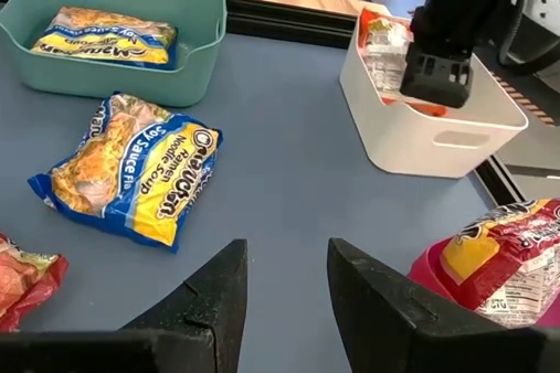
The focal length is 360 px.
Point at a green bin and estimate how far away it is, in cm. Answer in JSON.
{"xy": [54, 73], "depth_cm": 31.8}
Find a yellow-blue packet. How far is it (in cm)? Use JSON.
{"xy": [125, 187], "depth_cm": 26.1}
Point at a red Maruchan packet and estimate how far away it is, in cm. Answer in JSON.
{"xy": [510, 257], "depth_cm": 20.5}
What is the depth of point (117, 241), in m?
0.266
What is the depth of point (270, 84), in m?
0.430
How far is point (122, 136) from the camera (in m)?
0.283
